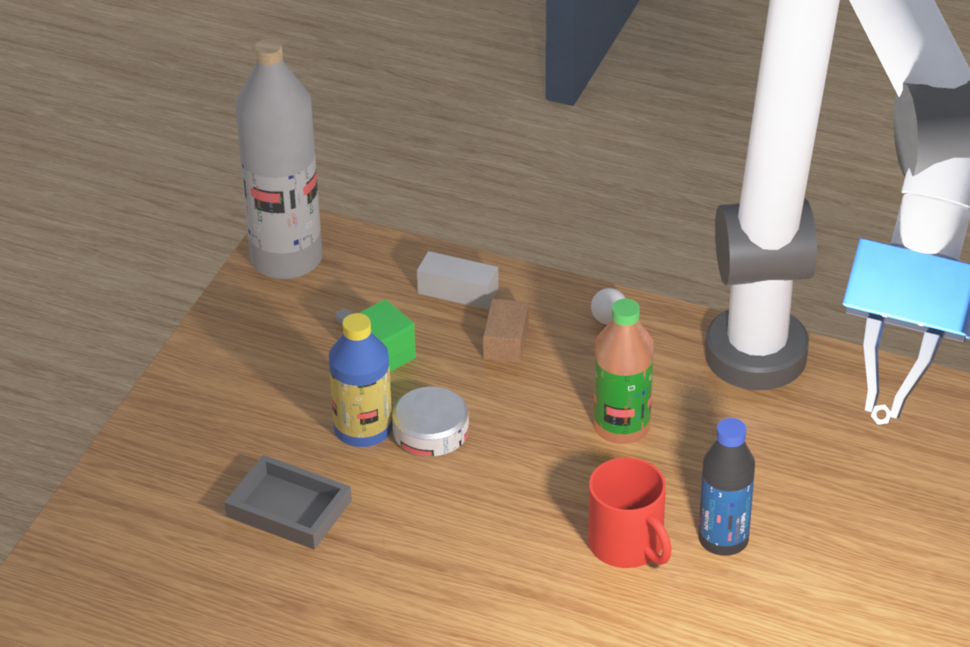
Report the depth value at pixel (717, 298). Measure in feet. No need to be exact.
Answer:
13
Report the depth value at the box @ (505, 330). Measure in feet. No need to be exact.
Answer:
10
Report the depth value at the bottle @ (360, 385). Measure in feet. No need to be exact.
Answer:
9
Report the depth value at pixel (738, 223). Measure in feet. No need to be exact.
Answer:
9
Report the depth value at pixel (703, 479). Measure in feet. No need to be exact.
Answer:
9
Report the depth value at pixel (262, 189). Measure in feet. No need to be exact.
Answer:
10
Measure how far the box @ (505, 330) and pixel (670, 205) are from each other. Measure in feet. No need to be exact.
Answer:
4
